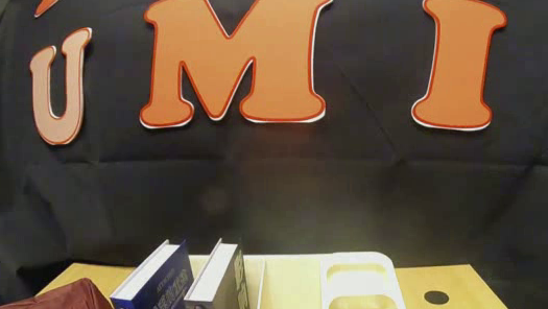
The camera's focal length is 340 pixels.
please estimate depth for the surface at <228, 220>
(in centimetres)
68.3 centimetres.
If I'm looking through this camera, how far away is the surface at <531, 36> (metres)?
0.491 metres.
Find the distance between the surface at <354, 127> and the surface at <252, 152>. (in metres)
0.193 metres.
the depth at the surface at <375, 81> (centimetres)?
56.2 centimetres.
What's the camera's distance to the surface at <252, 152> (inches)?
24.6 inches.
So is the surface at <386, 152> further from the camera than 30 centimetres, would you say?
Yep.
